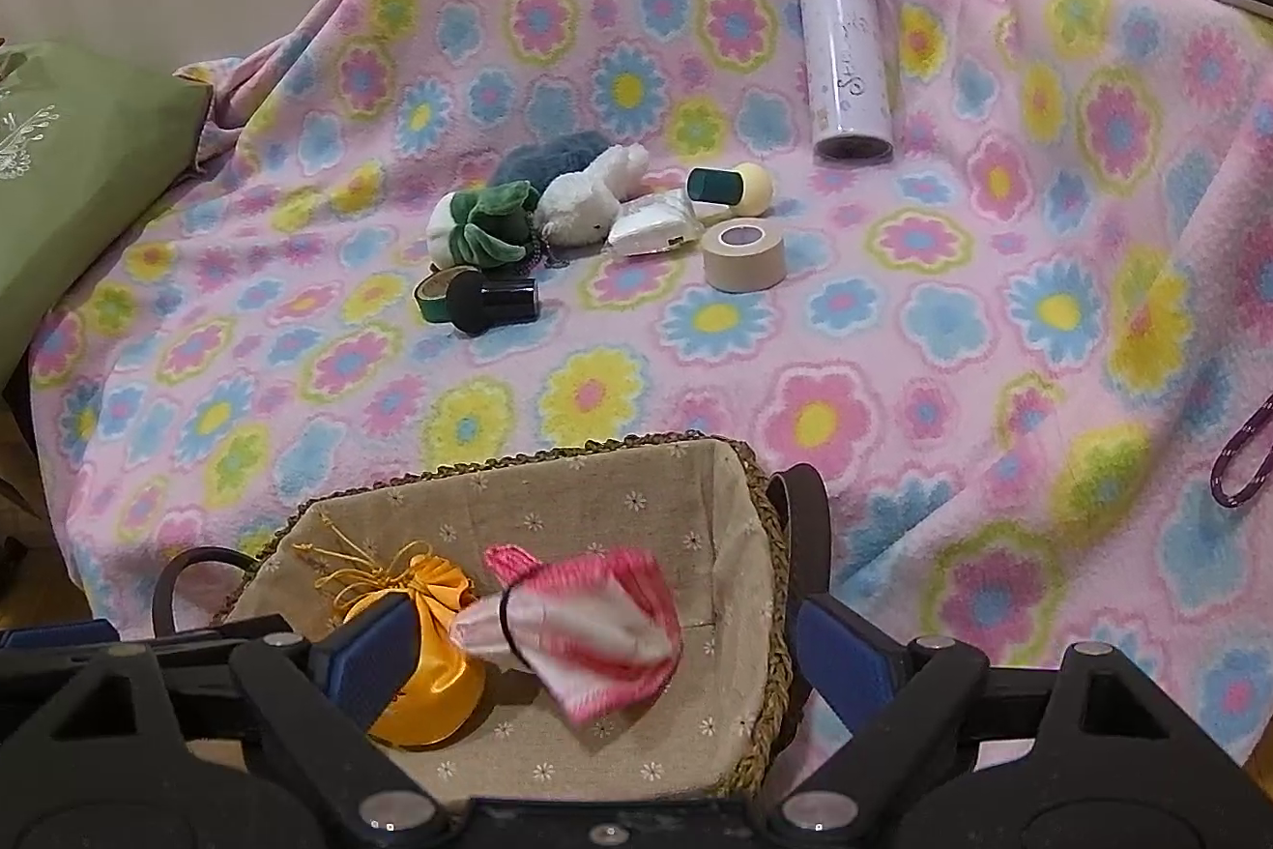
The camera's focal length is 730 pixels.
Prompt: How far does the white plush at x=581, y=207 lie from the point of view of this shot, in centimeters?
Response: The white plush at x=581, y=207 sits about 45.4cm away.

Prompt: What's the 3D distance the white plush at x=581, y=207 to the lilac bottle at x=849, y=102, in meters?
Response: Roughly 0.215m.

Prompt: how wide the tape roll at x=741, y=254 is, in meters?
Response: I'd put it at 0.045m.

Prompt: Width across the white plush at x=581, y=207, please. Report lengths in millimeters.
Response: My estimate is 43mm.

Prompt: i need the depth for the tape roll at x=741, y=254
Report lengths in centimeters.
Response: It's about 38.9cm away.

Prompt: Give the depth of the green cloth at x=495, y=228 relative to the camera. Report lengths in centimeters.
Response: 46.8cm or so.

